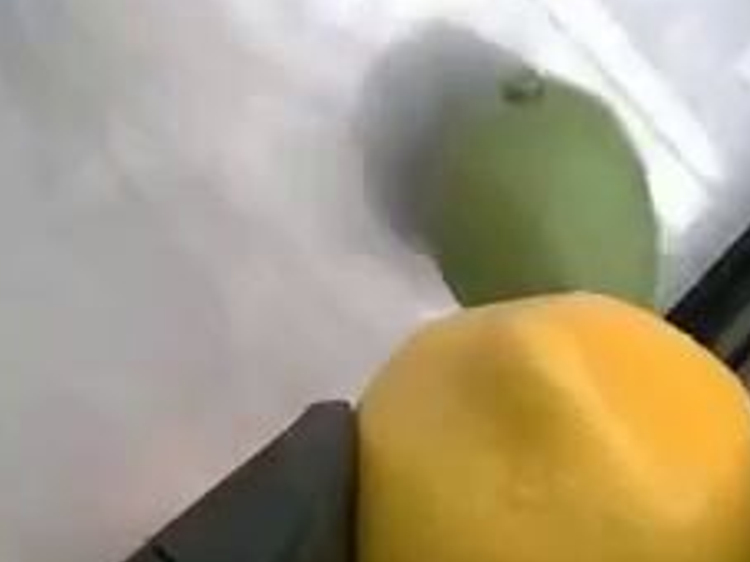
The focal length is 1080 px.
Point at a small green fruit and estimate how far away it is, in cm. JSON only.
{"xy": [543, 213], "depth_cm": 20.1}
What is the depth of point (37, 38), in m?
0.188
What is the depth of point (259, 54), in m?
0.205
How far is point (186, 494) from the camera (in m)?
0.242
